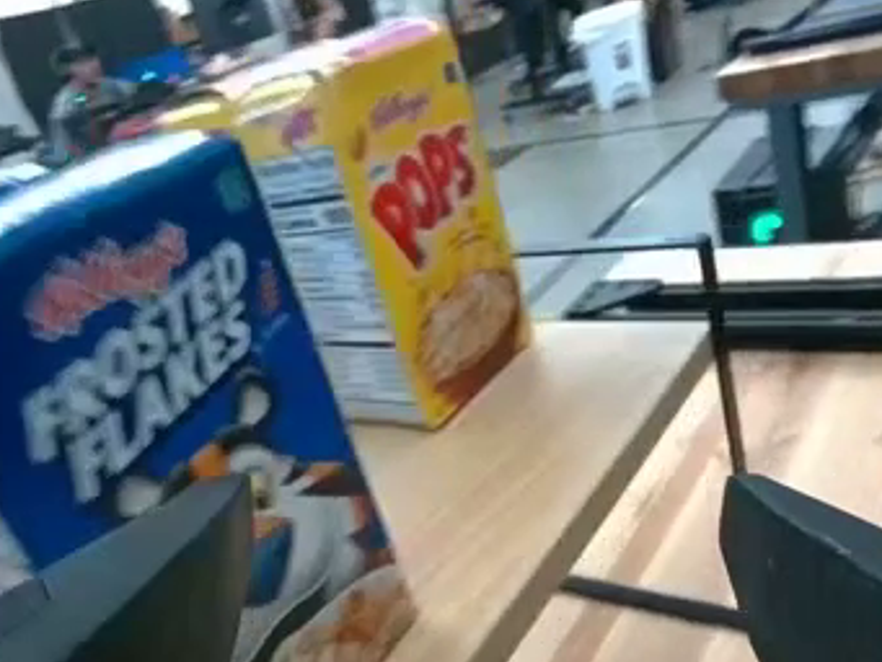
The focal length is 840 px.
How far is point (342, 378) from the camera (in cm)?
30.0
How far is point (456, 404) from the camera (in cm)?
29.4
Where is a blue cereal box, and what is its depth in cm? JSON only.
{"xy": [58, 352], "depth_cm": 13.1}
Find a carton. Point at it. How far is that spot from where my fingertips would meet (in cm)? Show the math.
Where the fingertips would meet: pixel (499, 514), depth ~ 11.0 cm
Carton: pixel (350, 115), depth ~ 25.1 cm
Forward = object depth - fingertip depth = 25.1 - 11.0 = 14.1 cm
Right of the fingertips ~ -3.1 cm
Down from the fingertips ~ -9.5 cm
Distance = sqrt(forward**2 + right**2 + down**2) = sqrt(14.1**2 + (-3.1)**2 + (-9.5)**2) = 17.3 cm
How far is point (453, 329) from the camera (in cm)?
29.1
